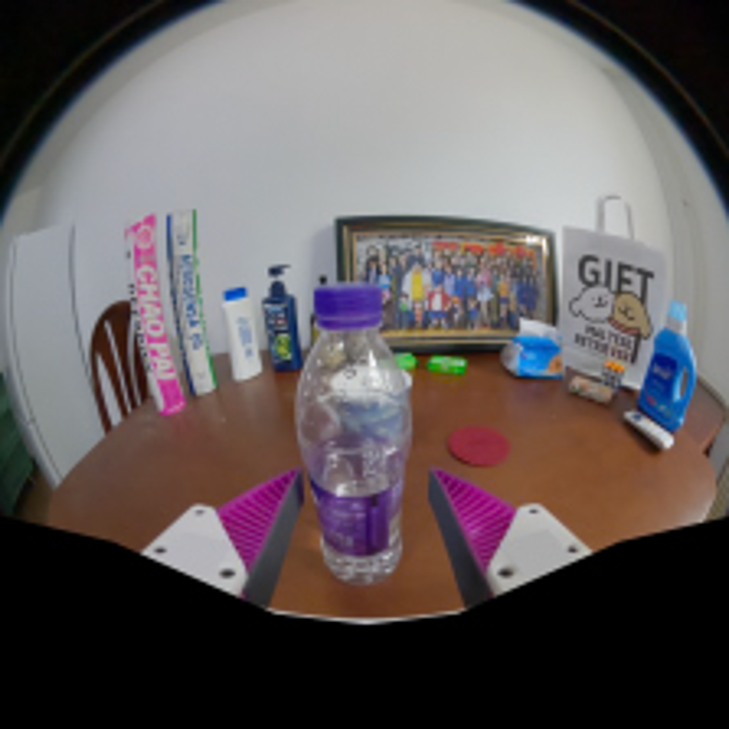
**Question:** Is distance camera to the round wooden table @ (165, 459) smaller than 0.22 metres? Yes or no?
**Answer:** no

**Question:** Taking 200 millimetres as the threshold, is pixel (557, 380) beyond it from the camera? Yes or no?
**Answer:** yes

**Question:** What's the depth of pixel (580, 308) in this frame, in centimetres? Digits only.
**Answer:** 52.2

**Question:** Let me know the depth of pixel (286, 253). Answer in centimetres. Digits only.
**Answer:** 70.8

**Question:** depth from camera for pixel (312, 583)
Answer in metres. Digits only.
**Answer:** 0.190

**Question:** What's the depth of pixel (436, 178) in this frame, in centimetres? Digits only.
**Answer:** 62.8

